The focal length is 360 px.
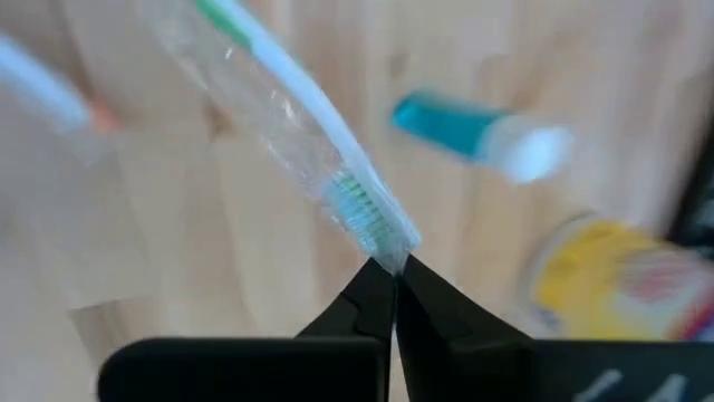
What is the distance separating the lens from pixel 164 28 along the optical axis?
15.4cm

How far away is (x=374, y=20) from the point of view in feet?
0.607

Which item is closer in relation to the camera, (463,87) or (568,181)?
(463,87)

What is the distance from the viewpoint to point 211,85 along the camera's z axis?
16.9 cm

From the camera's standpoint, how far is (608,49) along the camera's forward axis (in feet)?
0.807

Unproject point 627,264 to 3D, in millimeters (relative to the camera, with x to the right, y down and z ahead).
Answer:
(189, 43, 251)

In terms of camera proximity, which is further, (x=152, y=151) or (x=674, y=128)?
(x=674, y=128)

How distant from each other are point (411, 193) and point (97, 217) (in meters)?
0.172

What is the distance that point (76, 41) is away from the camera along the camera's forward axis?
146 mm

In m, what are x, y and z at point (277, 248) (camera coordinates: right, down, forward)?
(-0.048, 0.027, 0.215)

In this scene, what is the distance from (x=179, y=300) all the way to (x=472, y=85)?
0.702 feet

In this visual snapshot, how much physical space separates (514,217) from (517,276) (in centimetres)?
6.0

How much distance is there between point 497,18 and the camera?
0.208 m

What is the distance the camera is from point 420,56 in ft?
0.659

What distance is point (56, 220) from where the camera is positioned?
168 millimetres

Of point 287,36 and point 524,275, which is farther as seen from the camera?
point 524,275

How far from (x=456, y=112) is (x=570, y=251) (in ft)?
0.600

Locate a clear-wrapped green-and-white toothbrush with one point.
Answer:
(291, 117)
